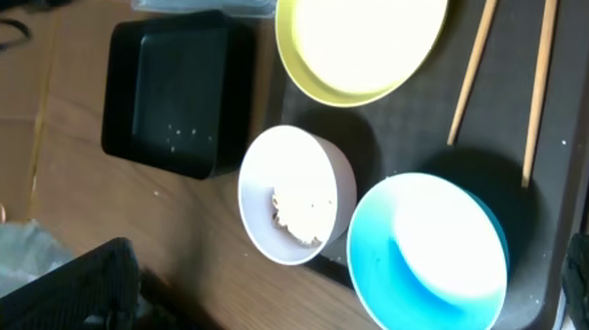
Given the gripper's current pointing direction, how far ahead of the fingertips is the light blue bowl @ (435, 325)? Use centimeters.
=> 14.9 cm
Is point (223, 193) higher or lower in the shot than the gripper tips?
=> higher
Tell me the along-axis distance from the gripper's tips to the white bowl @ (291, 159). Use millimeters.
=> 285 mm
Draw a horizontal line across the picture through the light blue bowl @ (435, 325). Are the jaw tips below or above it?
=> above
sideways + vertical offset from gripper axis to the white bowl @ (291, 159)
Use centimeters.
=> left: 5.1 cm, down: 13.7 cm
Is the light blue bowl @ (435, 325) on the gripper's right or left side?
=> right
